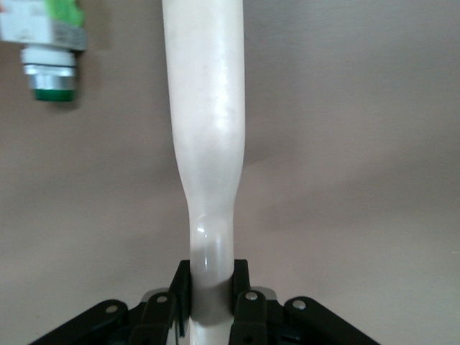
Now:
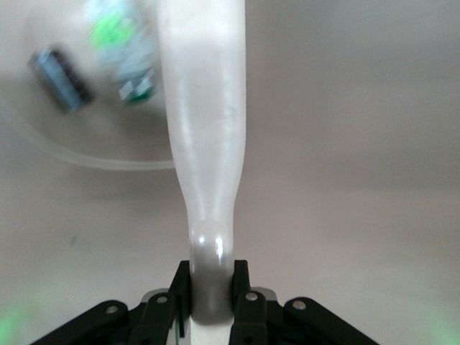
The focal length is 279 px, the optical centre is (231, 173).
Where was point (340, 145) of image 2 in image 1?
[165, 71]
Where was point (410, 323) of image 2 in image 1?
[415, 332]
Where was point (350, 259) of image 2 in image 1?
[271, 249]
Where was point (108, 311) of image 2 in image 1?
on the gripper
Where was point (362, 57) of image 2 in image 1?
out of view
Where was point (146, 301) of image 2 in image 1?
on the gripper
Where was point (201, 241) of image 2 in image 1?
moved
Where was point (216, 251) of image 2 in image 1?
moved
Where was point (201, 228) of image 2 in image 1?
moved
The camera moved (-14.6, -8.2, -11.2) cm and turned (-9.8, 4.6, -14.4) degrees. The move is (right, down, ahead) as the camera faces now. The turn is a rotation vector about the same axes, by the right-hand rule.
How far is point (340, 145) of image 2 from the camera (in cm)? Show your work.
Same point in image 1: (165, 71)
Lens distortion: small
With the camera's turn undone = (165, 71) rotated by (9.8, -4.6, 14.4) degrees = (171, -8)
Parallax in x = 171 - 340 = -169 px
Pixels from centre = 171 - 231 = -60 px
Depth = (focal length × move right - pixels from centre × move ahead) / parallax = (279 × (-14.6) - (-60) × (-11.2)) / (-169) = (-4073.4 - 672) / (-169) = -4745.4 / (-169) = 28.1 cm
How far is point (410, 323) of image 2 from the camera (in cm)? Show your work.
Same point in image 1: (415, 332)
Lens distortion: small
With the camera's turn undone = (415, 332) rotated by (9.8, -4.6, 14.4) degrees = (337, 301)
Parallax in x = 337 - 410 = -73 px
Pixels from centre = 337 - 231 = 106 px
Depth = (focal length × move right - pixels from centre × move ahead) / parallax = (279 × (-14.6) - 106 × (-11.2)) / (-73) = (-4073.4 - (-1187.2)) / (-73) = -2886.2 / (-73) = 39.5 cm
